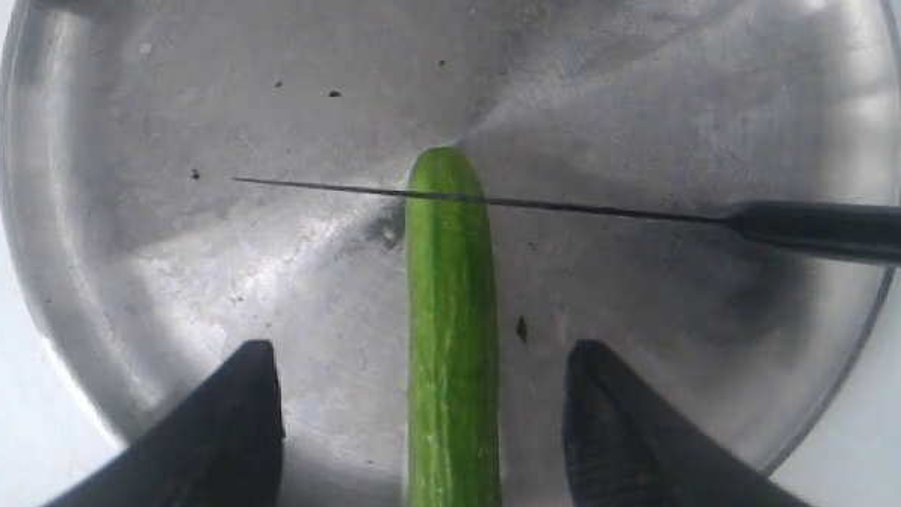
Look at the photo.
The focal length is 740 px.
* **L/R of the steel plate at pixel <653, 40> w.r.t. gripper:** right
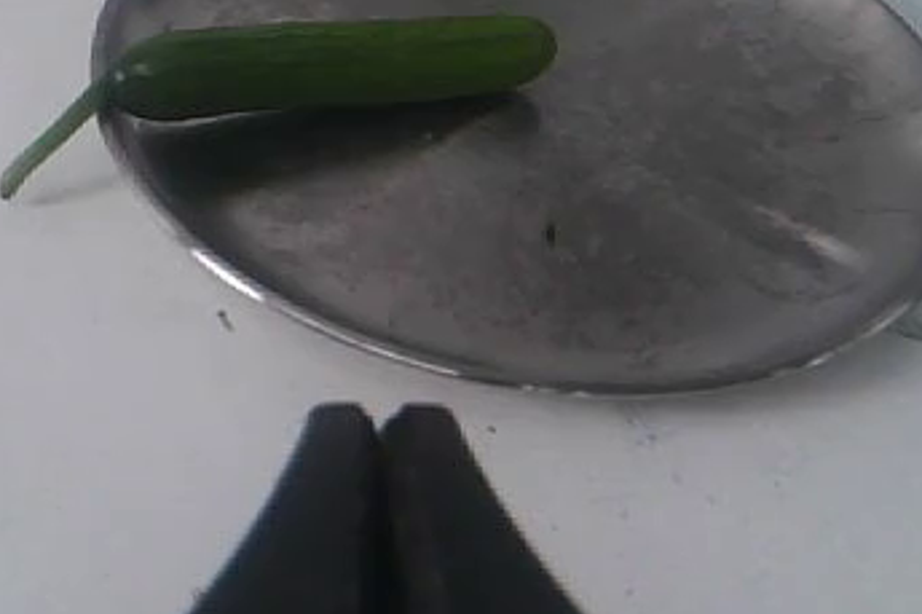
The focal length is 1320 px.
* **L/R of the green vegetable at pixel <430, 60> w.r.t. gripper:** right
